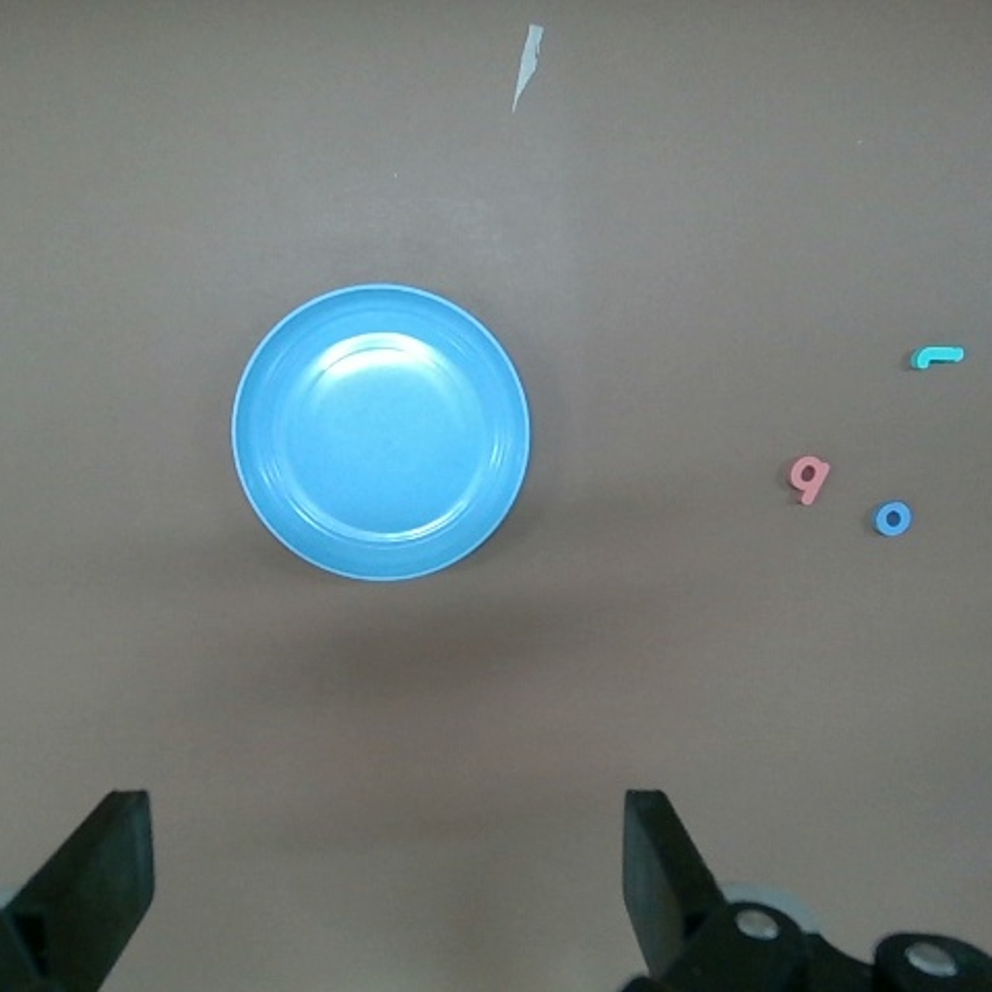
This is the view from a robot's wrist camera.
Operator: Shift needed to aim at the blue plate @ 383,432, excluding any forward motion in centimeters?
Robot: 2.9cm left; 7.7cm up
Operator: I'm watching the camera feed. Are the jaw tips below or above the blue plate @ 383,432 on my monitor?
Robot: below
